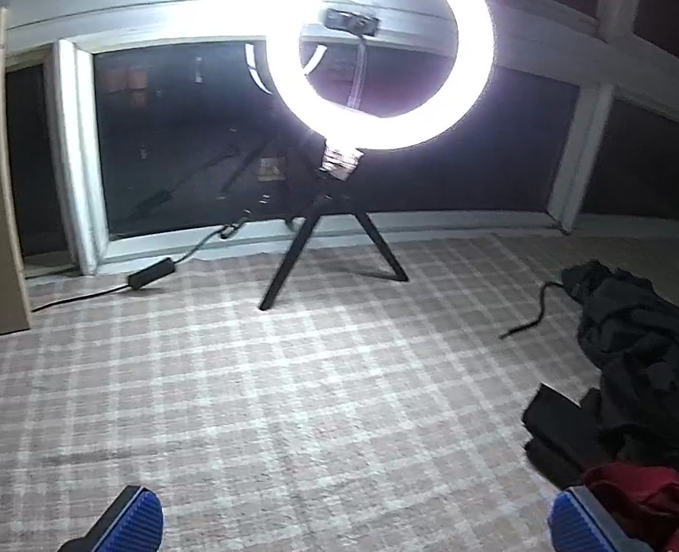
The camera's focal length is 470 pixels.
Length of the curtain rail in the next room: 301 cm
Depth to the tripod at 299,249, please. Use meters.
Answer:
About 0.575 m
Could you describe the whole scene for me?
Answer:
A glowing ring light on black legs stands on a checked surface in front of dark windows with pale frames. A pile of black and dark red fabric lies on the right, and a black cable with an inline box runs along the left. Two blue gripper fingers poke in at the bottom corners.
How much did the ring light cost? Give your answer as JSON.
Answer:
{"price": null, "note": "The photo can't show what it cost."}
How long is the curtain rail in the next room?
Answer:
The curtain rail in the next room is 301 cm long.
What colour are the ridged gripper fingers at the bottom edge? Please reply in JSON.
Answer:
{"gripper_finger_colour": "blue"}
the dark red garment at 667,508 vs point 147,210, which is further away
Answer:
Point 147,210
